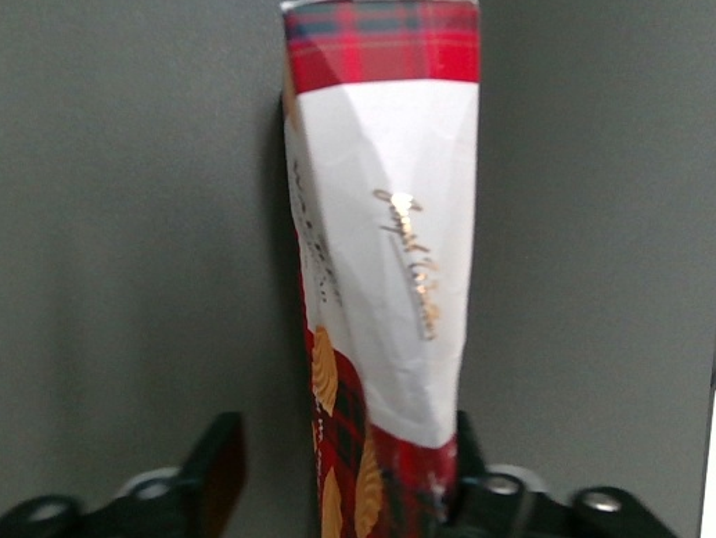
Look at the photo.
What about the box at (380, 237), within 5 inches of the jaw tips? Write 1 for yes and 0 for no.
1

